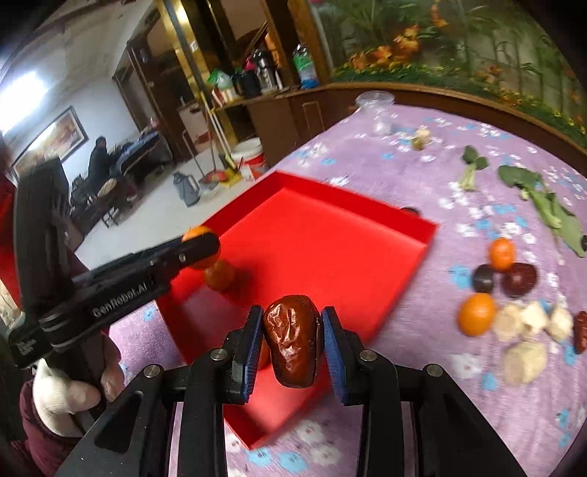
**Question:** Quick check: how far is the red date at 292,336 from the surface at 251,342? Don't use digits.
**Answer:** two centimetres

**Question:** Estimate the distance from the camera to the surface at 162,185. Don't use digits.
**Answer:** two hundred eighty-three centimetres

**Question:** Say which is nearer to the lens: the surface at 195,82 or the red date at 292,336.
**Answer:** the red date at 292,336

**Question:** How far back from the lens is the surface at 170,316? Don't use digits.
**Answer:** twenty-one centimetres

